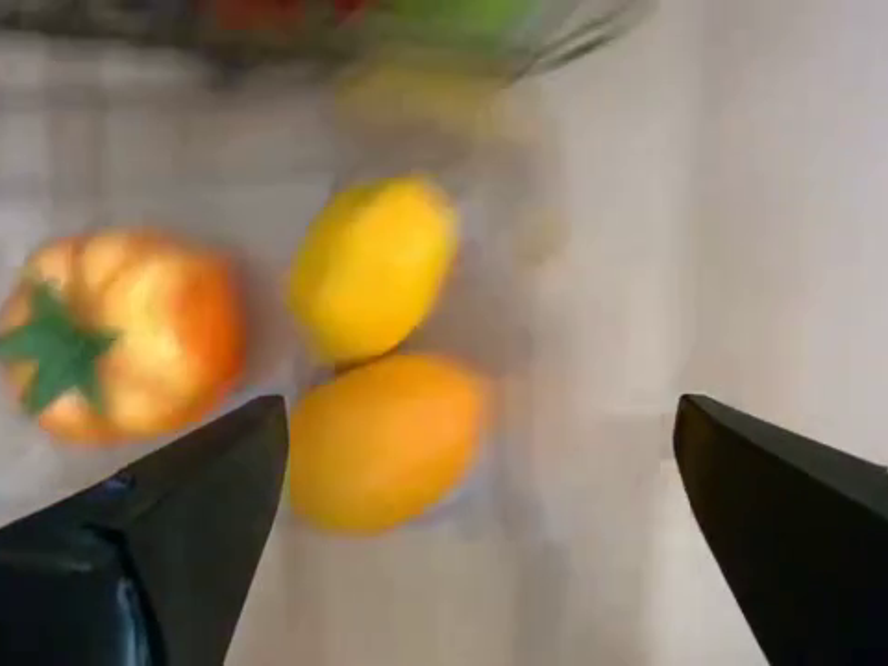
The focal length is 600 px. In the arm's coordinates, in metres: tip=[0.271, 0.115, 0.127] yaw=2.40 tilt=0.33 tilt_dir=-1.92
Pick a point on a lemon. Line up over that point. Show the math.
Lemon: at (370, 263)
Spot straight below the gripper: (491, 362)
Error right in the picture: about -0.035 m
Error up in the picture: about 0.036 m
Picture right, in the arm's axes = (cos(yaw), sin(yaw)) = (cos(2.40), sin(2.40)) = (-0.737, 0.675)
Picture up, in the arm's axes = (-sin(yaw), cos(yaw)) = (-0.675, -0.737)
Move = error right * picture right + error up * picture up = -0.035 * (-0.737, 0.675) + 0.036 * (-0.675, -0.737) = (0.001, -0.050) m
Target = tip + move = (0.271, 0.115) + (0.001, -0.050) = (0.272, 0.065) m
Length of the move = sqrt(0.001^2 + (-0.050)^2) = 0.050 m
Already lined up (within 0.02 m)? 0.050 >= 0.02, so no
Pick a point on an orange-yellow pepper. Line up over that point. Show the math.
Orange-yellow pepper: at (115, 357)
Spot straight below the gripper: (491, 362)
Error right in the picture: about -0.119 m
Error up in the picture: about 0.006 m
Picture right, in the arm's axes = (cos(yaw), sin(yaw)) = (cos(2.40), sin(2.40)) = (-0.737, 0.675)
Picture up, in the arm's axes = (-sin(yaw), cos(yaw)) = (-0.675, -0.737)
Move = error right * picture right + error up * picture up = -0.119 * (-0.737, 0.675) + 0.006 * (-0.675, -0.737) = (0.084, -0.085) m
Target = tip + move = (0.271, 0.115) + (0.084, -0.085) = (0.355, 0.030) m
Length of the move = sqrt(0.084^2 + (-0.085)^2) = 0.120 m
Already lined up (within 0.02 m)? 0.120 >= 0.02, so no
